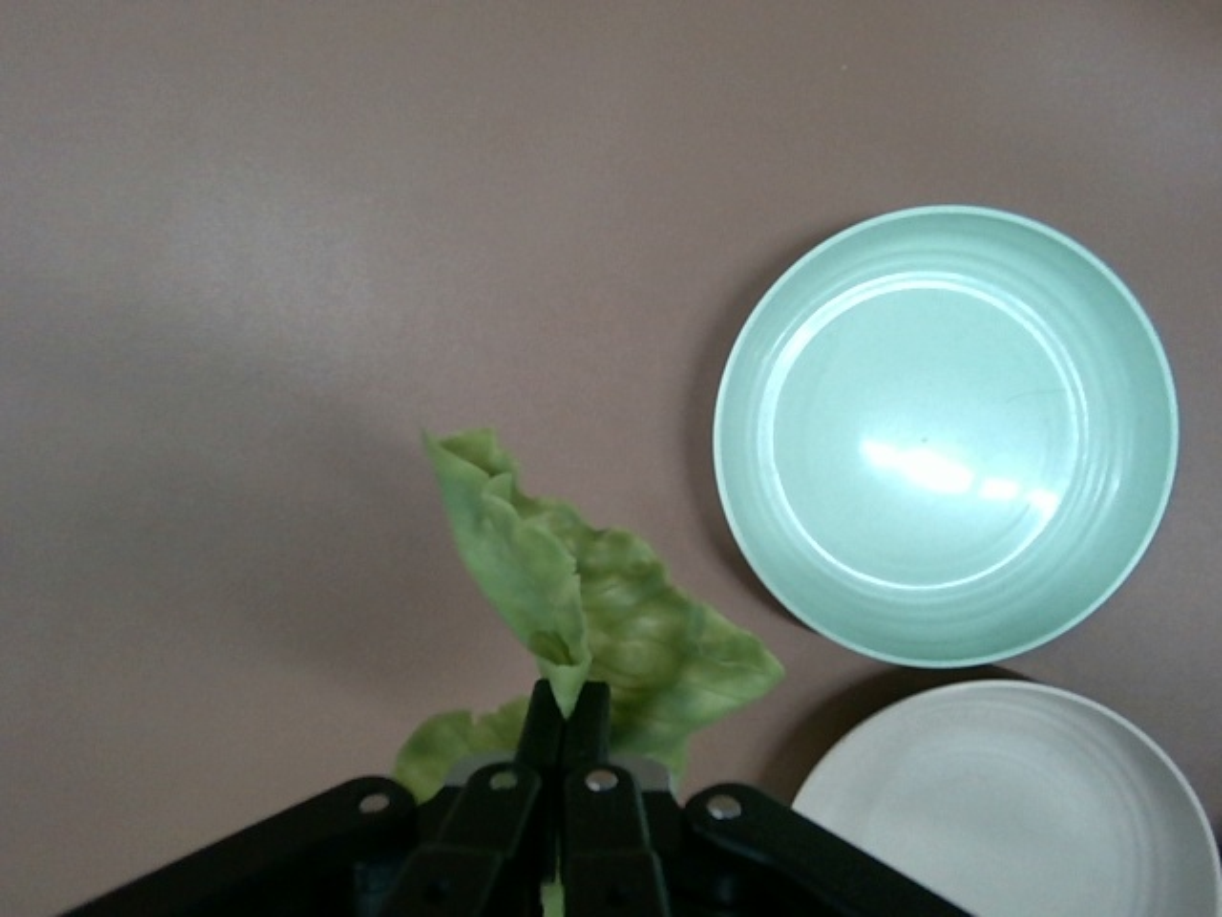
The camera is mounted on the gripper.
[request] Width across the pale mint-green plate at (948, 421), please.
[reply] About 7.7 inches
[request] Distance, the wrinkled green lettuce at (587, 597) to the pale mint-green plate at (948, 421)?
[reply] About 9.4 inches
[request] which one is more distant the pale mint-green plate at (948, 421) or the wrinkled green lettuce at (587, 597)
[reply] The pale mint-green plate
